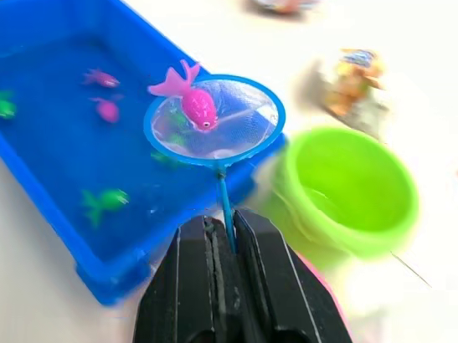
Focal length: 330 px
Input: Hey, how wide's the pink fish @ (191, 101)?
Output: ~1.8 cm
Input: Quick one: depth of the pink fish @ (191, 101)?
Output: ~18.2 cm
